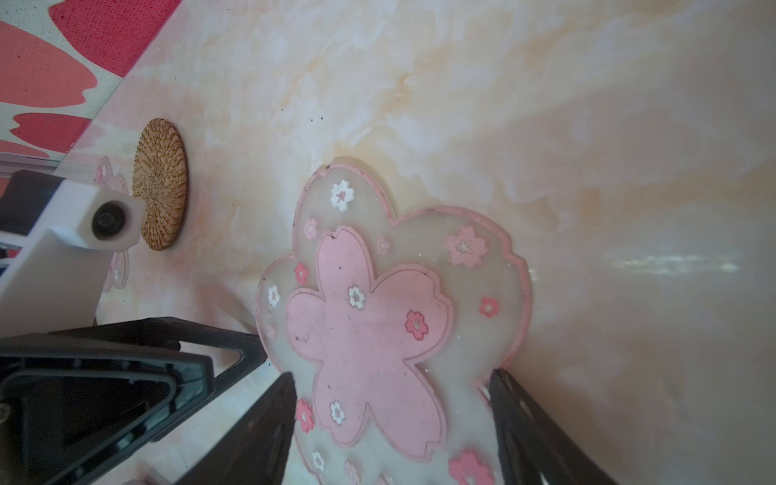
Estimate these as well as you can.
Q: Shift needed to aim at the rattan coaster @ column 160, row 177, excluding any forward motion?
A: Left by 19.8 cm and up by 2.1 cm.
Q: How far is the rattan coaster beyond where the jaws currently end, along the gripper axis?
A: 17.0 cm.
